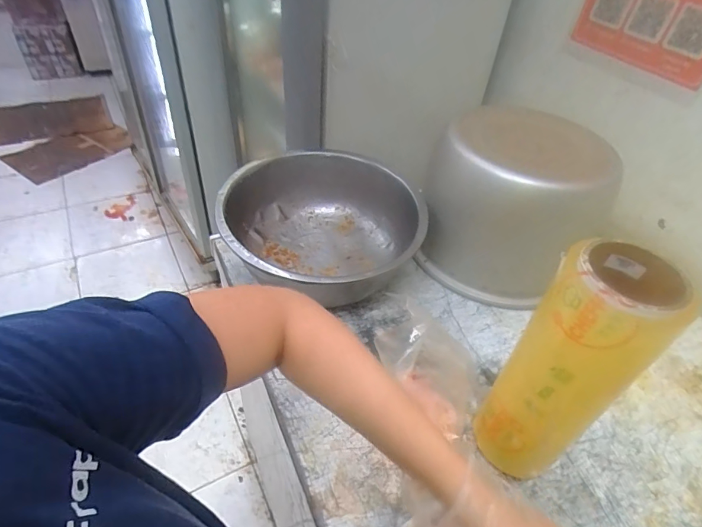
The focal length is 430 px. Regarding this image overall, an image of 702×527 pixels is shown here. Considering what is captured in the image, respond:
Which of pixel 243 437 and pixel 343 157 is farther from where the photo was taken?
pixel 243 437

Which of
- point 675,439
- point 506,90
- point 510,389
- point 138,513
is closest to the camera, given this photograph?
point 138,513

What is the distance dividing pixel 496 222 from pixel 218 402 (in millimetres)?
1159

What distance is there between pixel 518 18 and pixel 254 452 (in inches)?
57.52

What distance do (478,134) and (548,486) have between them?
537 millimetres

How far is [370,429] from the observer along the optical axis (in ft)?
1.122

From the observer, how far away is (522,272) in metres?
0.727

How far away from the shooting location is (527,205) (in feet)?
2.206

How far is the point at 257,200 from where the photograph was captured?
0.822 meters

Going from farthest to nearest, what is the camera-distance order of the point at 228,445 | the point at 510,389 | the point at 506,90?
the point at 228,445 > the point at 506,90 > the point at 510,389

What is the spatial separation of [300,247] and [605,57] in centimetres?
76.4

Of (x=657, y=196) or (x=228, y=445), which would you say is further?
(x=228, y=445)

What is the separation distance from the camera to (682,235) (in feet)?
2.846

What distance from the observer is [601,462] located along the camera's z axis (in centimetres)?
56.9

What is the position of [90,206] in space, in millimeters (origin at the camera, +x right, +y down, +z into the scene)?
(-1511, -332, 2486)

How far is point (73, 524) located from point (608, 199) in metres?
0.760

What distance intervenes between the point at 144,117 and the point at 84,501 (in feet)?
7.220

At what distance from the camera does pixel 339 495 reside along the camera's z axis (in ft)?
1.674

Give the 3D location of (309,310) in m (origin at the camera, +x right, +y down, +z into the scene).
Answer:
(-0.035, 0.040, 0.365)

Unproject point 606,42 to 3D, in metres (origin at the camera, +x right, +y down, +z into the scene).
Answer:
(0.539, -0.467, 0.904)

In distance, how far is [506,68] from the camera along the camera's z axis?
113.5 centimetres

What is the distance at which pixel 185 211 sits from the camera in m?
2.301

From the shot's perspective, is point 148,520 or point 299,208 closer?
point 148,520
